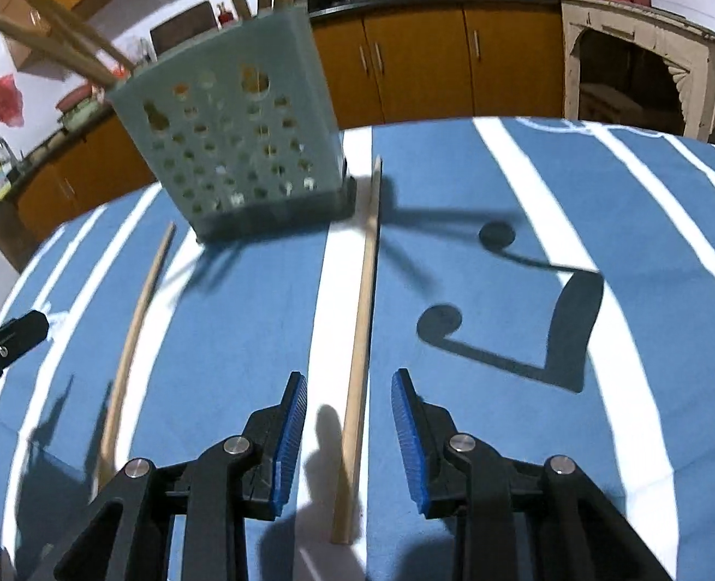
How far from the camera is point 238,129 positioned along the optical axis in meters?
0.173

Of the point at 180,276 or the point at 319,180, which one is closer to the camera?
the point at 319,180

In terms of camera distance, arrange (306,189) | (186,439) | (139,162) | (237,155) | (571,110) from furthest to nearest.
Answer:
1. (139,162)
2. (571,110)
3. (306,189)
4. (237,155)
5. (186,439)

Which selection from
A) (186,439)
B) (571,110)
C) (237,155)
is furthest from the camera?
(571,110)

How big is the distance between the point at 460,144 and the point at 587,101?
3.597ft

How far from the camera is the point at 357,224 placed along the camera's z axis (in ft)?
0.718

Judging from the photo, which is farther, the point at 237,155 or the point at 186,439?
the point at 237,155

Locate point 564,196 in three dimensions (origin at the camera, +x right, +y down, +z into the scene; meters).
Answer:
(0.147, -0.067, 0.200)

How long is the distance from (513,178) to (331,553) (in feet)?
0.833

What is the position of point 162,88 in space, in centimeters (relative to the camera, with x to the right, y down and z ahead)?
(-11.1, -11.7, 14.4)

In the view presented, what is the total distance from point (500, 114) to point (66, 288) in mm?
1495

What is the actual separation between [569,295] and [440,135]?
0.664ft

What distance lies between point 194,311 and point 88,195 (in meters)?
1.798

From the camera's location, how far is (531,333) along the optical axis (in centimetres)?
14.1

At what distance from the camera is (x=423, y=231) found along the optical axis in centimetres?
20.1

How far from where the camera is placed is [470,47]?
978 millimetres

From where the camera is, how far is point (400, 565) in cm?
9.0

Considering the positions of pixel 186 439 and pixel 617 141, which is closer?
pixel 186 439

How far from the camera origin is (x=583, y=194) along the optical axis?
198 mm

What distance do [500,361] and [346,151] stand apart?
0.237 metres

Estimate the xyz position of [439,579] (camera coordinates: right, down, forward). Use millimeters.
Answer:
(30, 102, 83)

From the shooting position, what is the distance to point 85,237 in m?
0.342

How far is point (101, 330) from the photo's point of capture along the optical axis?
0.208m
